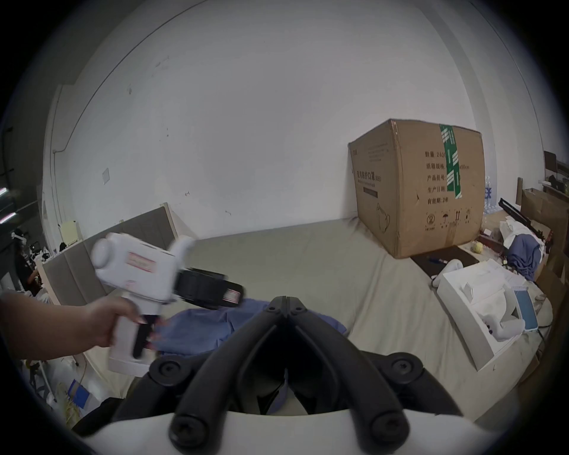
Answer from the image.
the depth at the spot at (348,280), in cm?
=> 50.3 centimeters
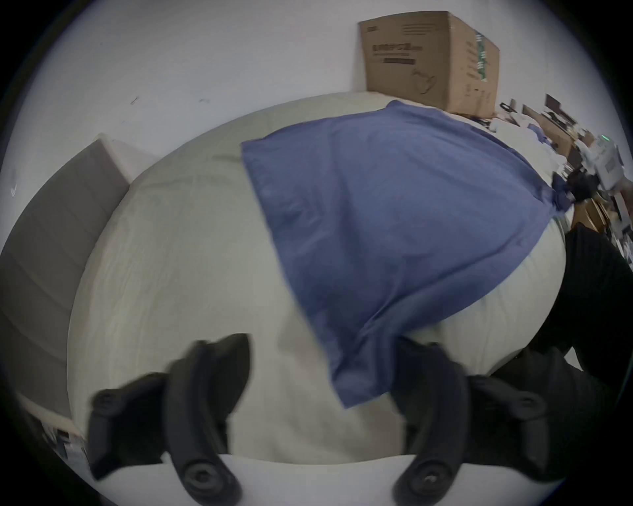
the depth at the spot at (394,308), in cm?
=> 13.0 centimeters
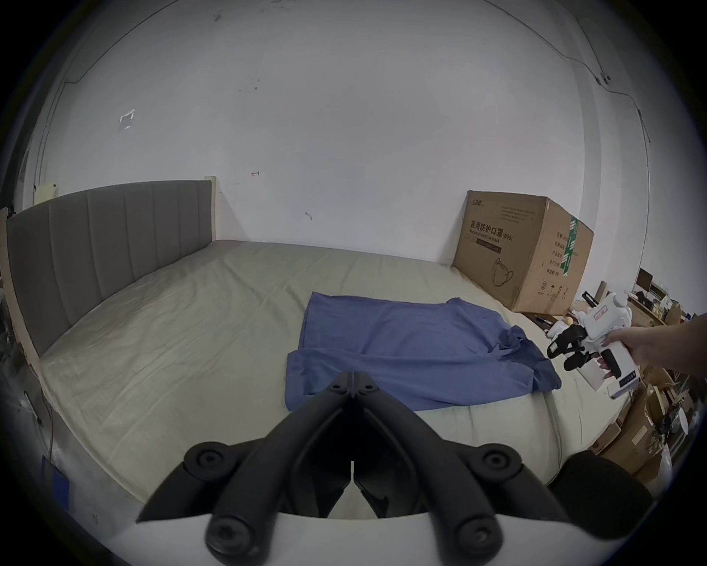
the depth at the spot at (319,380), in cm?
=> 32.3 centimeters
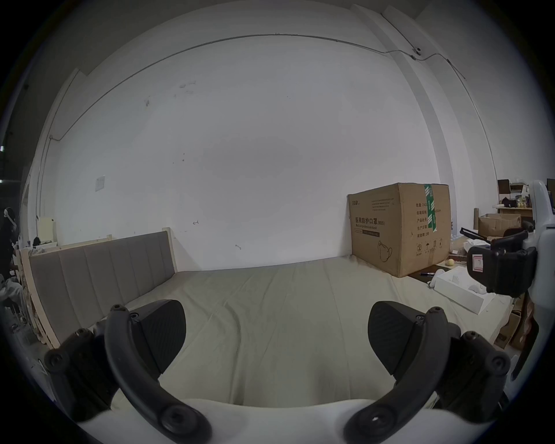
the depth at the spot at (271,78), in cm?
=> 119.5 centimeters
